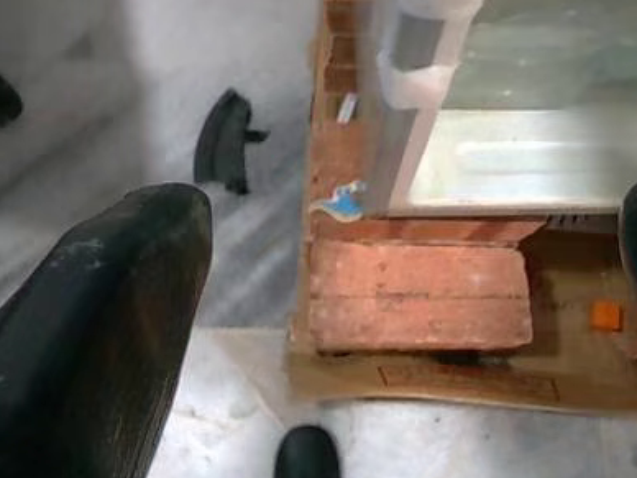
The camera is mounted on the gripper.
Q: the depth at the spot at pixel (64,51)? (in centimeters)
A: 84.6
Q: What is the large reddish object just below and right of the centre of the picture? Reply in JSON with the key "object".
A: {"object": "brick"}
Q: What's the depth of the black scrap at (229,137) in this frame? (in centimeters)
A: 78.2
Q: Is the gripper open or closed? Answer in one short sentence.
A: The gripper is open.
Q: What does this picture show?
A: A robot or hand-held gripper's dark fingers are above a pale marble-like floor, with a reddish brick on a piece of cardboard beside a whitish container or appliance part and a few small scraps.
